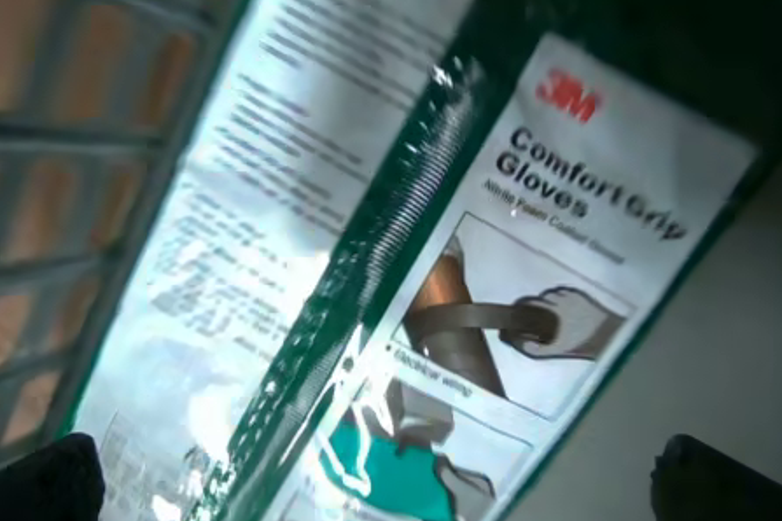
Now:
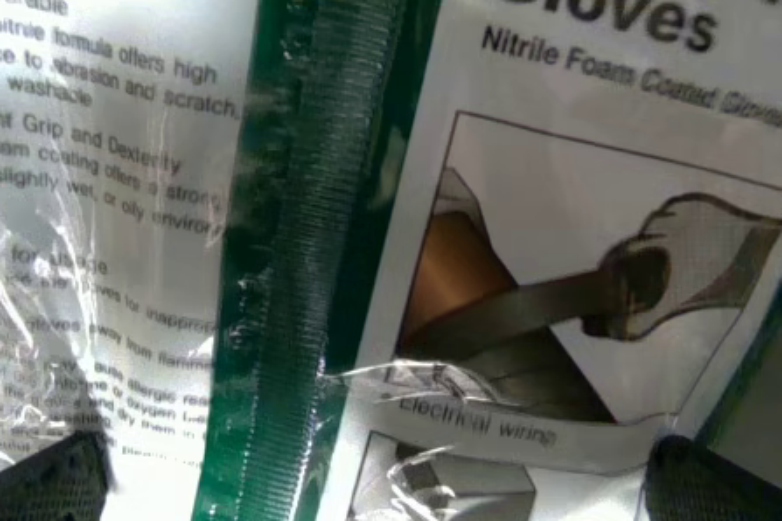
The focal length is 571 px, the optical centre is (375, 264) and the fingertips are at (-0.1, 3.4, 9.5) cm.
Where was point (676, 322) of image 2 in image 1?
[560, 361]
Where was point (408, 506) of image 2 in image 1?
[382, 411]
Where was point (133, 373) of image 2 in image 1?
[259, 294]
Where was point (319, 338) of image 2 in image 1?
[366, 301]
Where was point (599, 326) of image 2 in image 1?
[506, 335]
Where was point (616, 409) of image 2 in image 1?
[509, 392]
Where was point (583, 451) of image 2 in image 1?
[484, 409]
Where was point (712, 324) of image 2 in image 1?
[580, 368]
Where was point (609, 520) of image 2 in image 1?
[493, 463]
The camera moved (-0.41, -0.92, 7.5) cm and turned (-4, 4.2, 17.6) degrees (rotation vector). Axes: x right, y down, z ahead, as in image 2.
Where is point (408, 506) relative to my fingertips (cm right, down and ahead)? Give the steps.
Match in image 1: (382, 411)
Lens distortion: small
With the camera's turn undone = (382, 411) rotated by (4, -4.2, -17.6) degrees = (378, 367)
Shift in y = 367 - 506 = -139 px
Pixels from centre = 367 - 264 = 103 px
Depth = (focal length × move down - pixels from centre × move ahead) / shift = (571 × (-0.92) - 103 × 7.5) / (-139) = (-525.32 - 772.5) / (-139) = -1297.82 / (-139) = 9.3 cm
Right of the camera = (x - centre x) × depth / focal length = (408 - 375) × 9.3 / 571 = 0.5 cm
Down from the camera = (y - centre y) × depth / focal length = (506 - 264) × 9.3 / 571 = 3.9 cm
From the fingertips = (right, down, depth) - fingertips = (0.5, 3.9, 9.3) - (-0.1, 3.4, 9.5) = (0.6, 0.5, -0.2) cm
Between the fingers? yes
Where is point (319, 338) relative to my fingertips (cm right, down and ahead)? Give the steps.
Match in image 1: (366, 301)
Lens distortion: small
With the camera's turn undone = (366, 301) rotated by (4, -4.2, -17.6) degrees = (330, 269)
Shift in y = 269 - 338 = -69 px
Pixels from centre = 269 - 264 = 5 px
Depth = (focal length × move down - pixels from centre × move ahead) / shift = (571 × (-0.92) - 5 × 7.5) / (-69) = (-525.32 - 37.5) / (-69) = -562.82 / (-69) = 8.2 cm
Right of the camera = (x - centre x) × depth / focal length = (319 - 375) × 8.2 / 571 = -0.8 cm
Down from the camera = (y - centre y) × depth / focal length = (338 - 264) × 8.2 / 571 = 1.1 cm
From the fingertips = (right, down, depth) - fingertips = (-0.8, 1.1, 8.2) - (-0.1, 3.4, 9.5) = (-0.7, -2.3, -1.3) cm
Between the fingers? no
